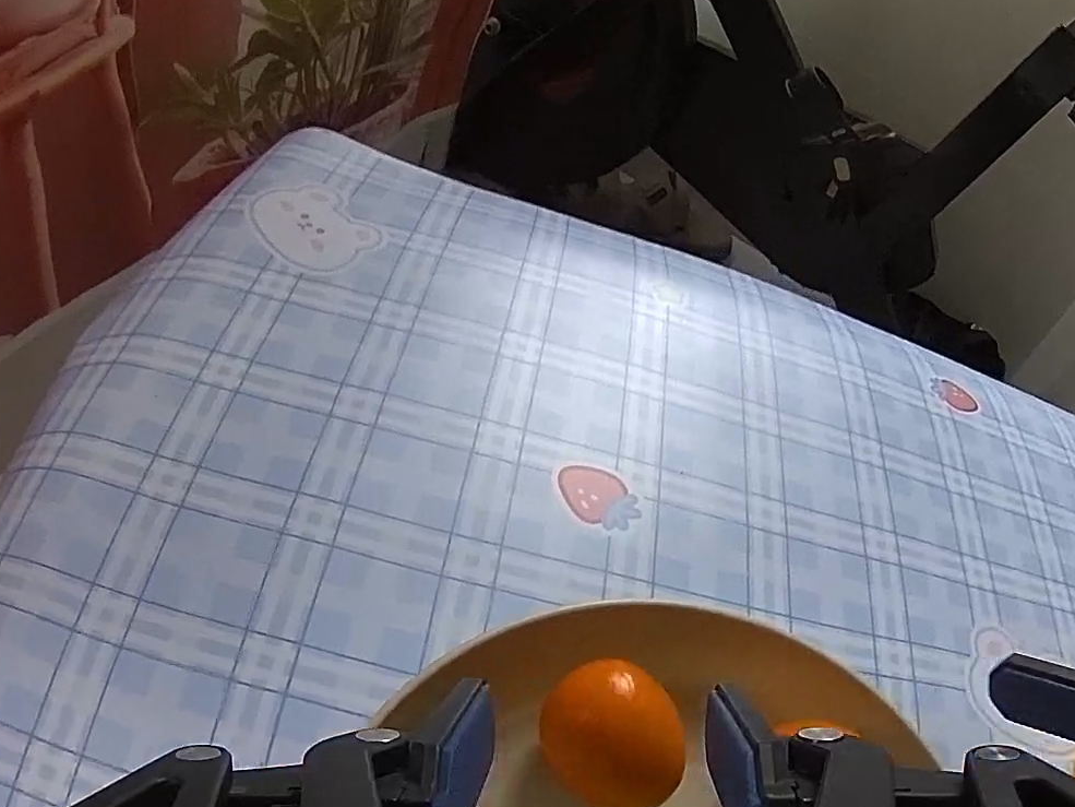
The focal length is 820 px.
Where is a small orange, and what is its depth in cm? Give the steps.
Pixel: (609, 724)
Opposite edges: (565, 787), (663, 689)
Span in the image = sqrt((663 - 565)^2 + (787 - 689)^2) = 139 px
Real span: about 3.2 cm
Distance = focal length * real span / span in the image = 820 * 3.2 / 139 = 18.9 cm
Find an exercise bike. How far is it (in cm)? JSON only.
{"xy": [590, 59], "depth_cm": 93.1}
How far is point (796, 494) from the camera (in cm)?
30.6
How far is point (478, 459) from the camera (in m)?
0.271
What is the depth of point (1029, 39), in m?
0.878
